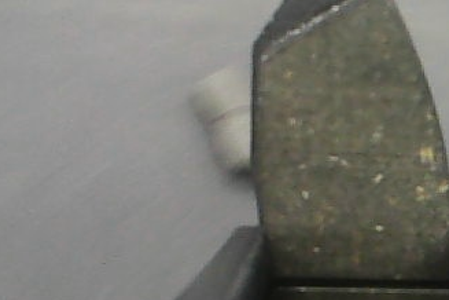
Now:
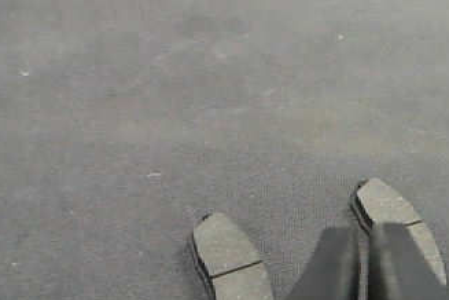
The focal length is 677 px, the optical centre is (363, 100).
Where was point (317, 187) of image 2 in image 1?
hidden
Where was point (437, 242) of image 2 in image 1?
hidden
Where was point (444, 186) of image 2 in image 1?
[427, 52]
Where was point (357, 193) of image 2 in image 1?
hidden
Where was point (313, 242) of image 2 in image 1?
hidden
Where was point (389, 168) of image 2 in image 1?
hidden
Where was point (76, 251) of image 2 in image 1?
[97, 95]
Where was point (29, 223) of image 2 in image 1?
[54, 74]
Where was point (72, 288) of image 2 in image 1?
[95, 122]
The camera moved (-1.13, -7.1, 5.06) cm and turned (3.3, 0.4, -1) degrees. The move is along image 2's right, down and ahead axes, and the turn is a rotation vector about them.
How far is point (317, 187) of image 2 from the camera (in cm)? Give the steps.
Same point in image 1: hidden, so can't triangulate
Depth ~ 48.8 cm
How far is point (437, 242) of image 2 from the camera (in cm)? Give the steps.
Same point in image 1: hidden, so can't triangulate
Depth ~ 46.0 cm
